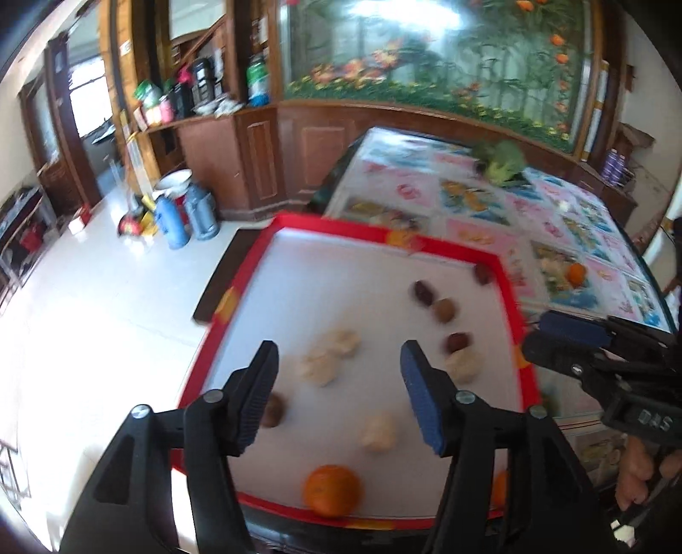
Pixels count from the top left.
Camera distance of the surface at (350, 274)?
=> 0.256 meters
Taking depth into account, what's the distance between the surface at (489, 339) and the surface at (390, 360)?
=> 0.101 meters
So how far away from us is the surface at (421, 382) in this picture?
=> 0.085 meters
I'm wondering how far the surface at (350, 274) is from the surface at (155, 269).
=> 1.538 meters
